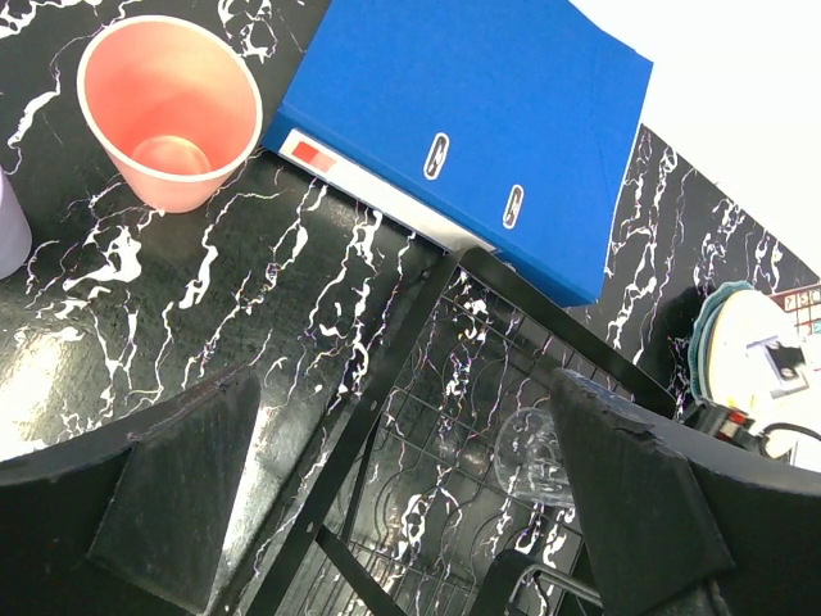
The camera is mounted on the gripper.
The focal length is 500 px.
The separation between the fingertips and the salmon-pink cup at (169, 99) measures 28.0cm.
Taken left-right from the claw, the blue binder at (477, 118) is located 5.4cm right.
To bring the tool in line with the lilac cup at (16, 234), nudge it left.
